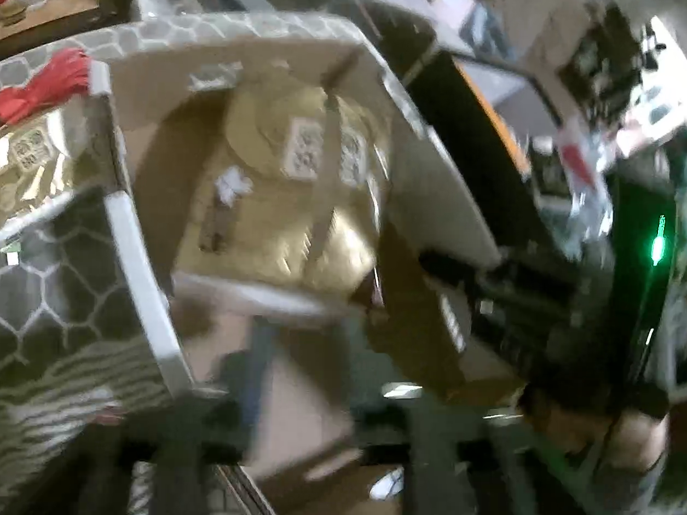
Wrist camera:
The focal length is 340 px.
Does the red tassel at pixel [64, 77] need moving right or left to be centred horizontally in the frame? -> right
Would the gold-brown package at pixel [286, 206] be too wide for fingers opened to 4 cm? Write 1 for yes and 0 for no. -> 1
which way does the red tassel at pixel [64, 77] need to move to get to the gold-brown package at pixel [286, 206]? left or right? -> right
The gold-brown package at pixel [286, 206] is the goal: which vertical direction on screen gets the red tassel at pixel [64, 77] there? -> down
